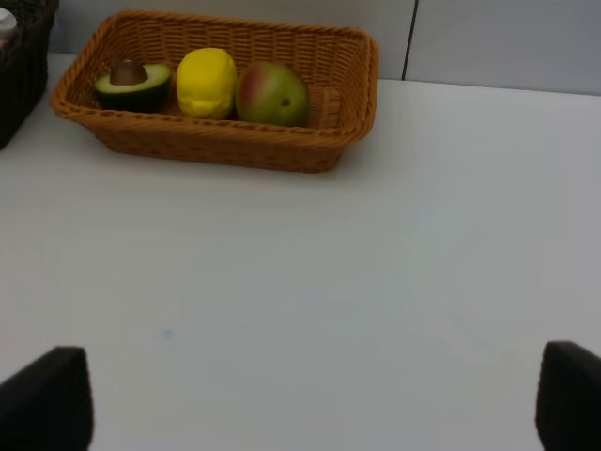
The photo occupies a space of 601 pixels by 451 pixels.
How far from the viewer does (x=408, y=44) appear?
620 millimetres

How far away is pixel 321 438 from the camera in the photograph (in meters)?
0.354

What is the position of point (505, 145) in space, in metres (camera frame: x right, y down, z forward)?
(0.207, -0.084, 0.569)

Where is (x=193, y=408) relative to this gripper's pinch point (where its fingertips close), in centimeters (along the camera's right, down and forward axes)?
(-7.2, 8.5, 24.7)

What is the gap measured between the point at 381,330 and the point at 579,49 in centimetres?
39.9

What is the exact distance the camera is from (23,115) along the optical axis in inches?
22.57

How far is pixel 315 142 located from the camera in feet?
1.549

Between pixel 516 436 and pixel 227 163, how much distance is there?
1.084ft

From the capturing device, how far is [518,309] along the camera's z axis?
426 millimetres

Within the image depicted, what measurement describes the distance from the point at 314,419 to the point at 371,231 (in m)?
0.176

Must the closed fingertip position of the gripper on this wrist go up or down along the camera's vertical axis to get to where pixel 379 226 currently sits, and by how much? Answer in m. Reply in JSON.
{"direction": "up", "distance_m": 0.033}

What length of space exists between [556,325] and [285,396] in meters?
0.205

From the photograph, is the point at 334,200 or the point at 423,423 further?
the point at 334,200

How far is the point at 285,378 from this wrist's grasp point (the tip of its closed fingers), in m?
0.272

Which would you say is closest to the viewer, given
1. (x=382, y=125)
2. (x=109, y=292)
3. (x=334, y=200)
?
(x=109, y=292)

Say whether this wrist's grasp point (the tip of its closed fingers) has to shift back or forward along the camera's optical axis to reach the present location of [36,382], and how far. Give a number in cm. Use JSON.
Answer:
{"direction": "back", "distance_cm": 2.2}

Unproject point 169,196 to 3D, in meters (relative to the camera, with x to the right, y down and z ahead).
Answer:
(-0.116, -0.029, 0.510)

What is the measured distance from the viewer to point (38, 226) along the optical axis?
48.1cm

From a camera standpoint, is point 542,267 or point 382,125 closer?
point 542,267

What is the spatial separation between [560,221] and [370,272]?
179mm

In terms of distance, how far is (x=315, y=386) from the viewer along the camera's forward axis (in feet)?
1.244

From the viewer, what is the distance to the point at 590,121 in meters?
0.598

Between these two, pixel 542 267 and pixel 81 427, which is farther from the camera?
pixel 542 267

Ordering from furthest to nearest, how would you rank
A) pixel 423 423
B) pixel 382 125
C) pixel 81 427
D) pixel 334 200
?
pixel 382 125
pixel 334 200
pixel 423 423
pixel 81 427

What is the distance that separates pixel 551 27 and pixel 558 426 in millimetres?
574

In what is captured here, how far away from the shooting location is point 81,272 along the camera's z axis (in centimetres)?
44.6

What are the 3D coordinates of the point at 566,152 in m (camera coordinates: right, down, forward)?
(0.263, -0.075, 0.560)
